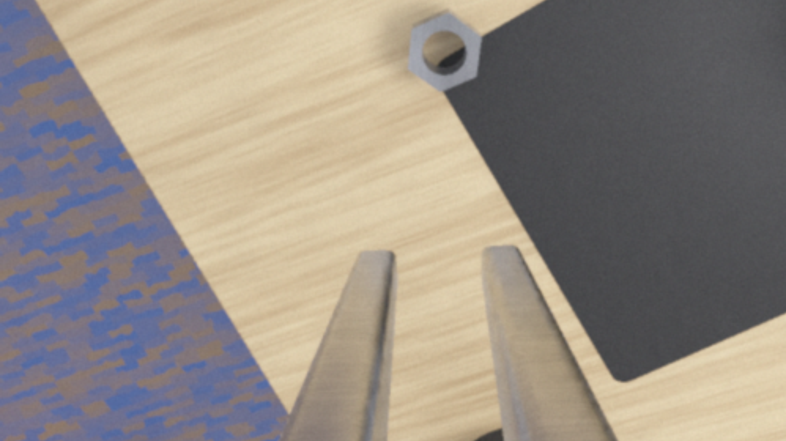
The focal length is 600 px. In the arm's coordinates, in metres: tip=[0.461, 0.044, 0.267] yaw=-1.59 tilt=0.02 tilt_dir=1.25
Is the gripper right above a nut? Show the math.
Nut: at (449, 73)
Going straight down, the gripper lands at: (439, 51)
Error right in the picture ~ 0.004 m
Error up in the picture ~ -0.008 m
Picture right, in the arm's axes = (cos(yaw), sin(yaw)) = (cos(-1.59), sin(-1.59)) = (-0.019, -1.000)
Picture up, in the arm's axes = (-sin(yaw), cos(yaw)) = (1.000, -0.019)
Move = error right * picture right + error up * picture up = 0.004 * (-0.019, -1.000) + (-0.008) * (1.000, -0.019) = (-0.008, -0.004) m
New position = tip + move = (0.461, 0.044) + (-0.008, -0.004) = (0.453, 0.040) m
Distance to move = sqrt((-0.008)**2 + (-0.004)**2) = 0.009 m
Lined up (within 0.02 m)? 0.009 < 0.02, so yes
